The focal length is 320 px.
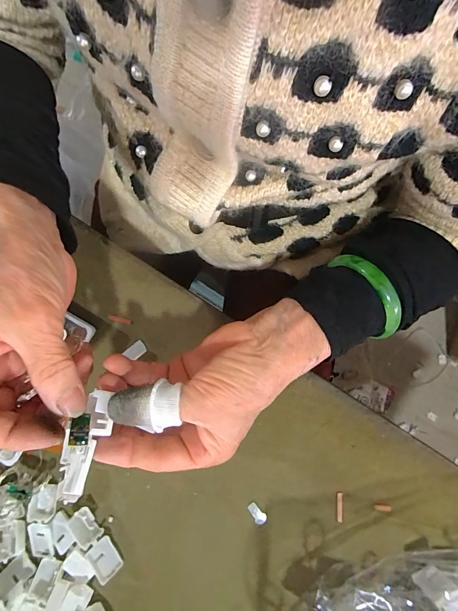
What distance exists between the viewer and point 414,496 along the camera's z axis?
0.25m

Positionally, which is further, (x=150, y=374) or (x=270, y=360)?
(x=150, y=374)

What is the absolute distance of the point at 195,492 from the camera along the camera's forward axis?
10.44 inches

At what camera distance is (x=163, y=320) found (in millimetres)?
287

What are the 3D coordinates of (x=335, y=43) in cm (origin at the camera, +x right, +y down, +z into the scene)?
(4.4, -10.7, 13.2)

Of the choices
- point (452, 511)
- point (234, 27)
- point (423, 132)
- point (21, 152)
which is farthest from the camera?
point (452, 511)

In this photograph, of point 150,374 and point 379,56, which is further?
point 150,374

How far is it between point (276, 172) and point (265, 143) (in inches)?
1.73

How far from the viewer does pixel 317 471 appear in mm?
258

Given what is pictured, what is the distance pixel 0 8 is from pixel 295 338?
0.958 ft

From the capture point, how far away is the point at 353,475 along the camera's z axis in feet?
0.85

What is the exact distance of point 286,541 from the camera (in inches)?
10.04

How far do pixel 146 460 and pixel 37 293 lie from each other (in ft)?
0.38

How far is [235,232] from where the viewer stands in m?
0.31

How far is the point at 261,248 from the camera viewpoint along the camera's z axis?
30.6 centimetres

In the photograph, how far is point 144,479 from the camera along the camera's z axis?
266 millimetres

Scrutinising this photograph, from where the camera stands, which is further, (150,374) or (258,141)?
(150,374)

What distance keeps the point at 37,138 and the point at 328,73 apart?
204mm

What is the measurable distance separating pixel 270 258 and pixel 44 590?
13.16 inches

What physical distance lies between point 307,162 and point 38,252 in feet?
0.52

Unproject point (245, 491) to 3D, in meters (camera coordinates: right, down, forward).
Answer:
(0.014, 0.151, 0.261)

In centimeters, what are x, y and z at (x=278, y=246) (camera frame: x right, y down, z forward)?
(4.7, -5.5, 30.3)

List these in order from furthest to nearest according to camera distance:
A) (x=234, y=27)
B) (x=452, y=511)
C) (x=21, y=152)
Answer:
(x=452, y=511)
(x=21, y=152)
(x=234, y=27)
